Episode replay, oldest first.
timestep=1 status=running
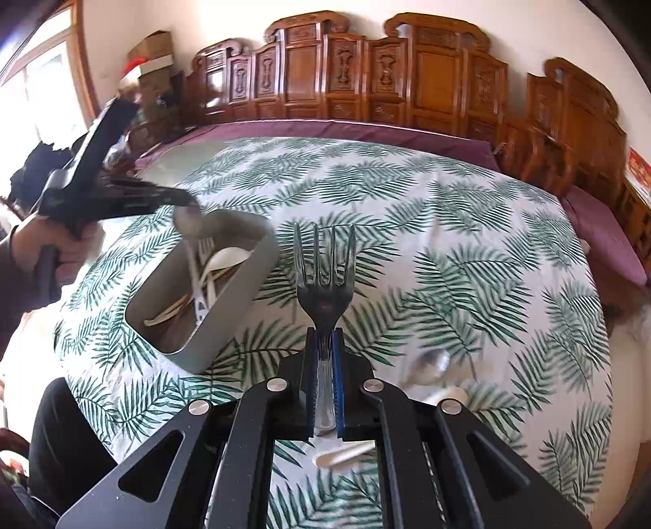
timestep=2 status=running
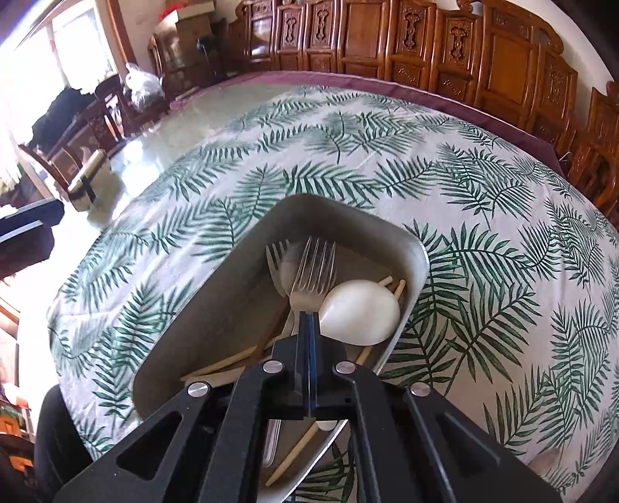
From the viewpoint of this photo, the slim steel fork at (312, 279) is 0.185 metres away.
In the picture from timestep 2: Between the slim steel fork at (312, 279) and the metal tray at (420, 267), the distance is 0.081 metres.
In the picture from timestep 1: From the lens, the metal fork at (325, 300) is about 0.139 metres away.
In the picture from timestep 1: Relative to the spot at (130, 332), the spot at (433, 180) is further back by 0.177 metres.
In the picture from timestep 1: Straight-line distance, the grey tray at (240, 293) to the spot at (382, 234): 0.211 metres.
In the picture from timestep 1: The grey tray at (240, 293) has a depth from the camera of 0.264 metres.
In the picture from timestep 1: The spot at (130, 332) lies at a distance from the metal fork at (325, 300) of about 0.309 metres.
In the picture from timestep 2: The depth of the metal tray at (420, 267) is 0.147 metres.
